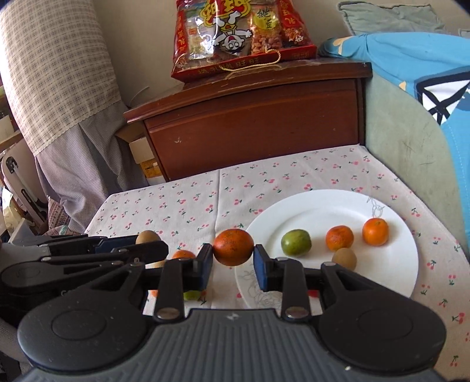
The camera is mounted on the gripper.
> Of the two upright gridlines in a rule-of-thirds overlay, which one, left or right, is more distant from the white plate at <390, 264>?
left
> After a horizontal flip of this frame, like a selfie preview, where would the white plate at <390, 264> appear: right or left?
left
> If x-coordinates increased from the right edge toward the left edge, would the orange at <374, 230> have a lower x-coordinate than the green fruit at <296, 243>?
yes
